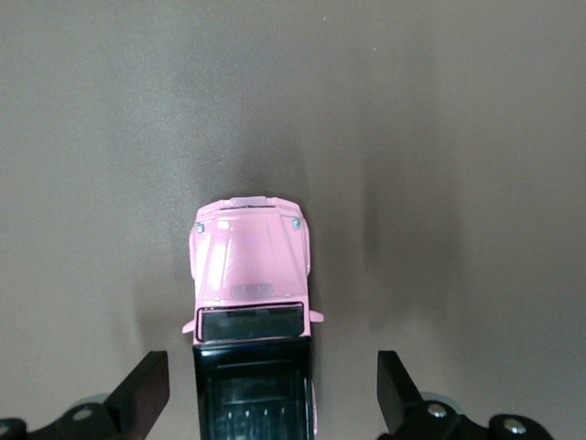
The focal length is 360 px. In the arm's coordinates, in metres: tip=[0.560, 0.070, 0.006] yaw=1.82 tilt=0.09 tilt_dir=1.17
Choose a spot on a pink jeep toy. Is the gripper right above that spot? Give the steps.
Pink jeep toy: at (249, 242)
Where the gripper would land: (273, 358)
Offset right in the image ≈ -0.008 m
Offset up in the image ≈ 0.058 m
Image right, in the arm's axes = (cos(yaw), sin(yaw)) = (cos(1.82), sin(1.82)) = (-0.247, 0.969)
Image up, in the arm's axes = (-sin(yaw), cos(yaw)) = (-0.969, -0.247)
Move = offset right * image right + offset up * image up = -0.008 * (-0.247, 0.969) + 0.058 * (-0.969, -0.247) = (-0.054, -0.022) m
Goal = tip + move = (0.560, 0.070) + (-0.054, -0.022) = (0.506, 0.048) m
Length of the move = sqrt((-0.054)^2 + (-0.022)^2) = 0.058 m
Lined up (within 0.02 m)? 0.058 >= 0.02, so no
